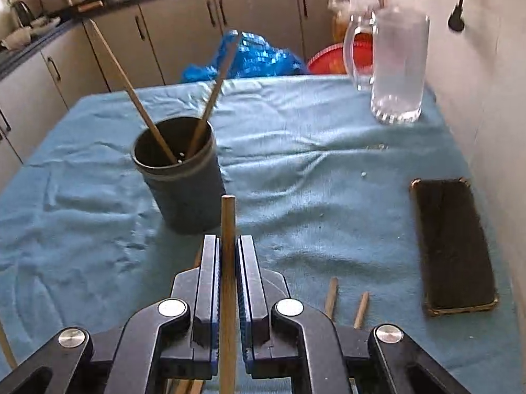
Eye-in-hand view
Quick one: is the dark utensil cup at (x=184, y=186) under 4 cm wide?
no

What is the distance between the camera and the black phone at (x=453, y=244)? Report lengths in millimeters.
247 mm

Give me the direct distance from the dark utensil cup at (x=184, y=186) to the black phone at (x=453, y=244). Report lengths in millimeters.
271 mm

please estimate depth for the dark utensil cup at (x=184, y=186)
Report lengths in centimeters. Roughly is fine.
29 cm

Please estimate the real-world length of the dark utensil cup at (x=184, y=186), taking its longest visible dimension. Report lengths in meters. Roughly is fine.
0.12 m

